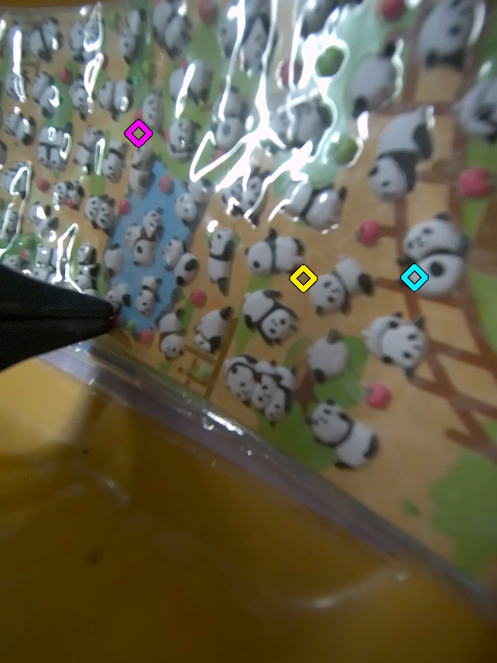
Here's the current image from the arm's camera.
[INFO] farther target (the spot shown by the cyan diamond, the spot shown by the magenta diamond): the spot shown by the magenta diamond
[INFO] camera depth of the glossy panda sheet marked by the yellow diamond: 6.6 centimetres
